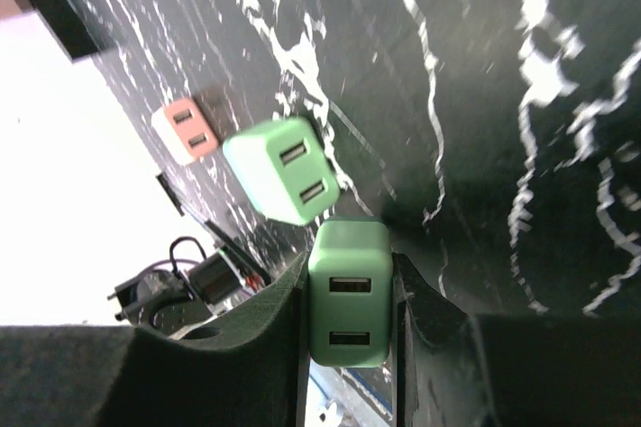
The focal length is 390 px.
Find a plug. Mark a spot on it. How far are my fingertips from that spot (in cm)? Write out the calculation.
Where the fingertips would meet: at (354, 261), depth ≈ 14.9 cm
Plug: at (351, 258), depth ≈ 12.1 cm
Ahead = object depth − fingertip depth = 12.1 − 14.9 = -2.8 cm
Right of the fingertips ≈ 0.1 cm
Down from the fingertips ≈ -0.4 cm
Total distance = √(ahead² + right² + down²) = √((-2.8)² + 0.1² + (-0.4)²) = 2.8 cm
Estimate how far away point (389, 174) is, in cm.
13.6
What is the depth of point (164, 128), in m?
0.272
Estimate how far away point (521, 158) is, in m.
0.090
